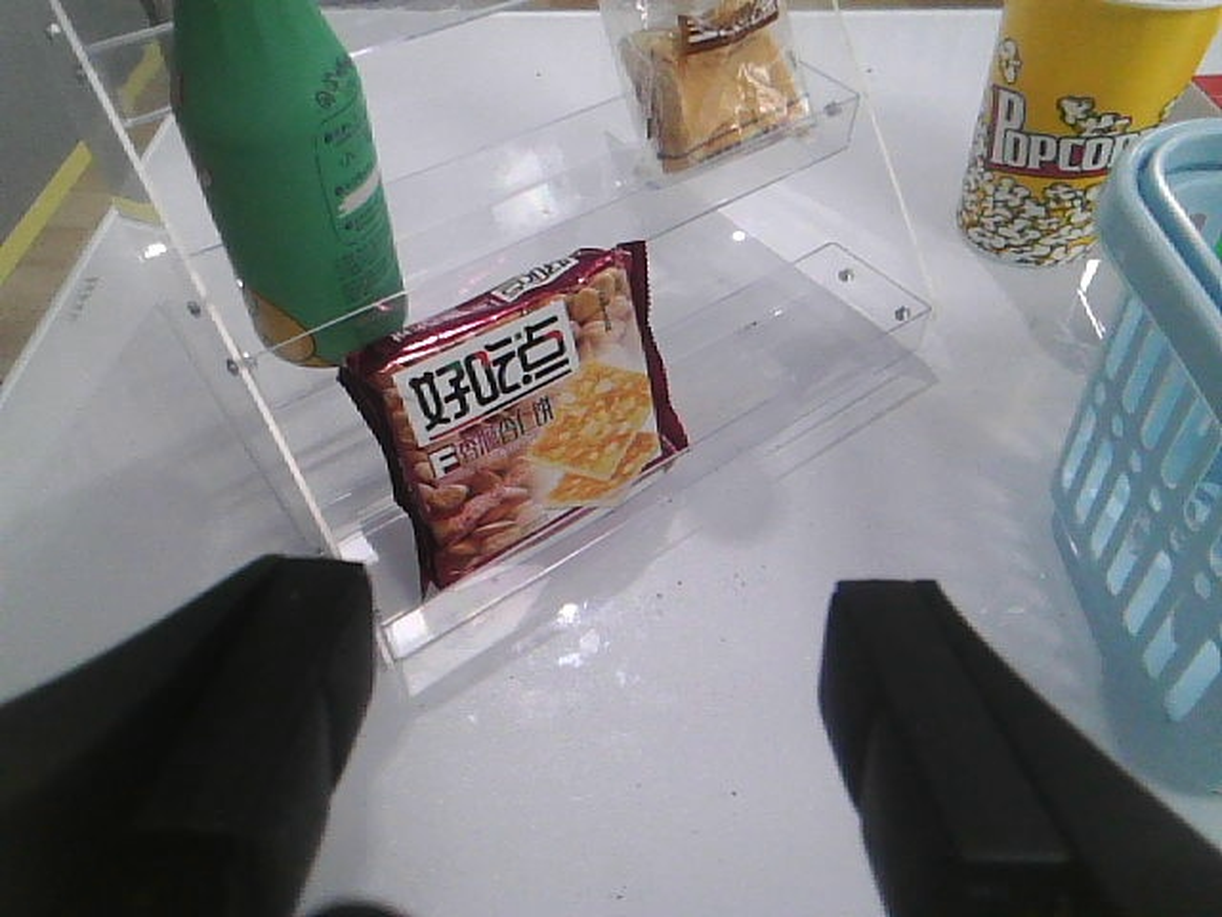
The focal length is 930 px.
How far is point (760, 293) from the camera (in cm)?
58.8
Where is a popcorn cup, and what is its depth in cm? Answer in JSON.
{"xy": [1089, 75], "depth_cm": 49.8}
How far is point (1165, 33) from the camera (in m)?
0.471
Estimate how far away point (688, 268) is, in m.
0.607
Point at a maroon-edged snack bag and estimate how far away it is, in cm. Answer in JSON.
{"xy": [520, 411], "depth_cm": 40.1}
